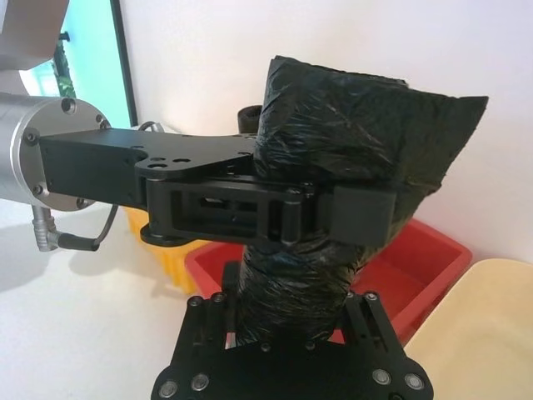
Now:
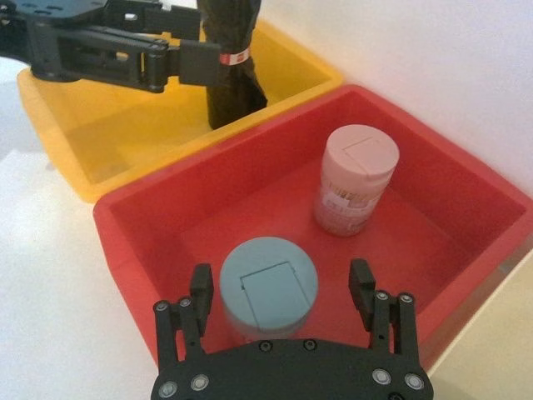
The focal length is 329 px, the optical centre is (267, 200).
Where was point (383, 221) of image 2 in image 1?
[373, 276]
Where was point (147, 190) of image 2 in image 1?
[217, 249]
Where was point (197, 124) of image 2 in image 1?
hidden
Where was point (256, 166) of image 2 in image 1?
hidden
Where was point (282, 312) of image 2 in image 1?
hidden
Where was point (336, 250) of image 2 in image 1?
hidden
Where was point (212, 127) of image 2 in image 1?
hidden
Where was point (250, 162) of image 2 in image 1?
hidden
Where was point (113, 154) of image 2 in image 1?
hidden
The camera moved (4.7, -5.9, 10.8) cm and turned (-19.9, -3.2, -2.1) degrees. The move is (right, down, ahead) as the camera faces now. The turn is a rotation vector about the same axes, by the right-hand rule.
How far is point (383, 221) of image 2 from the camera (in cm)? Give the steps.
In image 1: (373, 276)
Lens distortion: small
With the camera's turn undone = (373, 276) rotated by (19.9, 3.2, 2.1) degrees = (391, 165)
Shift in y = 165 - 221 = -56 px
Pixels from centre = 165 - 200 = -35 px
Depth = (focal length × move down - pixels from centre × move ahead) / shift = (329 × (-5.9) - (-35) × 10.8) / (-56) = (-1941.1 - (-378)) / (-56) = -1563.1 / (-56) = 27.9 cm
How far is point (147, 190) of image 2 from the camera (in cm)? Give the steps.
In image 1: (217, 249)
Lens distortion: small
With the camera's turn undone = (217, 249) rotated by (19.9, 3.2, 2.1) degrees = (236, 132)
Shift in x = 236 - 147 = 89 px
Pixels from centre = 236 - 267 = -31 px
Depth = (focal length × move right - pixels from centre × move ahead) / shift = (329 × 4.7 - (-31) × 10.8) / 89 = (1546.3 - (-334.8)) / 89 = 1881.1 / 89 = 21.1 cm
